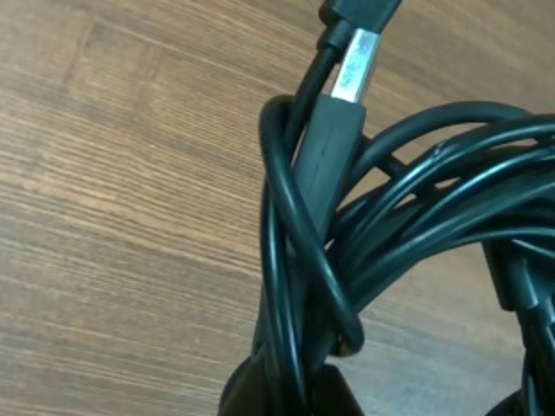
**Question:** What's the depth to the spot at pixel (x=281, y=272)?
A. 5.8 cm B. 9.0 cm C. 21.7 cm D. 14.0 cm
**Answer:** B.

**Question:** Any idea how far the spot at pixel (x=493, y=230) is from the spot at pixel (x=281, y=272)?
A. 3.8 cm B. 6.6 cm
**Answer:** A.

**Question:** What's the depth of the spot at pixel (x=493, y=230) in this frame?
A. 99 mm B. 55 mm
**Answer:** A.

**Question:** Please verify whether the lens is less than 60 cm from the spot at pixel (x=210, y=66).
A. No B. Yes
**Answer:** B.

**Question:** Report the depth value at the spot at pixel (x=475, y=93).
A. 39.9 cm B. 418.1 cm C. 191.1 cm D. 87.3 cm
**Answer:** A.

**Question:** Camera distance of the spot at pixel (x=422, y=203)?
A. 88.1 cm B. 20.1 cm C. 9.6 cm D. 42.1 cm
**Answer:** C.

